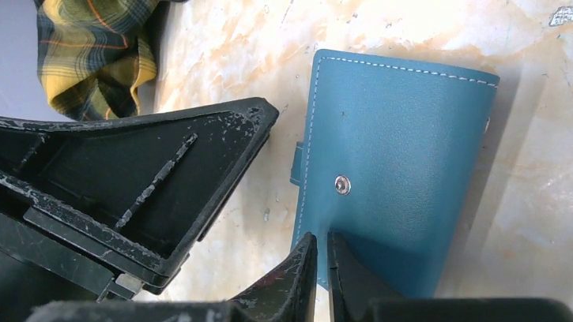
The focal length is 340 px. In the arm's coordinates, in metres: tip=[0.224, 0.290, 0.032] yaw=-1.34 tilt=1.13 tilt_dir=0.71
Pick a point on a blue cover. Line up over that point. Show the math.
Blue cover: at (398, 110)
Where the gripper would land: (331, 238)
Gap right in the image: about 0.040 m
Gap up in the image: about 0.048 m
Image right, in the arm's axes = (cos(yaw), sin(yaw)) = (cos(-1.34), sin(-1.34)) = (0.229, -0.973)
Image up, in the arm's axes = (-sin(yaw), cos(yaw)) = (0.973, 0.229)
Move = gap right * image right + gap up * image up = 0.040 * (0.229, -0.973) + 0.048 * (0.973, 0.229) = (0.056, -0.028) m
Goal = tip + move = (0.224, 0.290) + (0.056, -0.028) = (0.280, 0.262) m
Distance to move = sqrt(0.056^2 + (-0.028)^2) = 0.063 m
Lined up before the move (within 0.02 m)? 0.063 >= 0.02, so no
